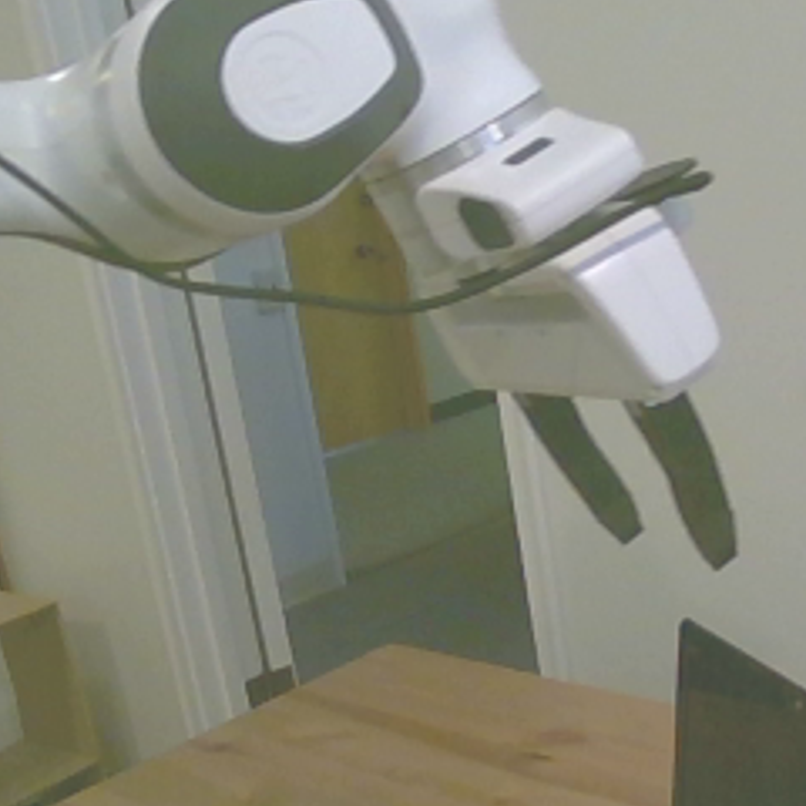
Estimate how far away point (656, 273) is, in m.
0.53
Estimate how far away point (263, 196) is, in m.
0.49
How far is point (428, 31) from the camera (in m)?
0.53
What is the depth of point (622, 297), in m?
0.52
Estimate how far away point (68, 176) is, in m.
0.54
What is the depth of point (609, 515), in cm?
68.8
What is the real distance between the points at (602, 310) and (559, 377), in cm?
8.5
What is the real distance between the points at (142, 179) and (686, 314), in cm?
21.4
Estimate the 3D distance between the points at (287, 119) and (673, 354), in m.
0.17
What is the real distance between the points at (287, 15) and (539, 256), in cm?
12.8
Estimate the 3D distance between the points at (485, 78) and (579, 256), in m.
0.09
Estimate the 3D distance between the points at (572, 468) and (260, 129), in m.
0.26
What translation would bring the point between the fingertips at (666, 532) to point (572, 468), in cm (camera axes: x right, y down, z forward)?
-4.7, -3.2, 1.6
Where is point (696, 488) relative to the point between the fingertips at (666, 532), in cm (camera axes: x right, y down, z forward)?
1.0, -2.1, -5.8
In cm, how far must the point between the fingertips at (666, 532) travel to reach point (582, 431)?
6.8
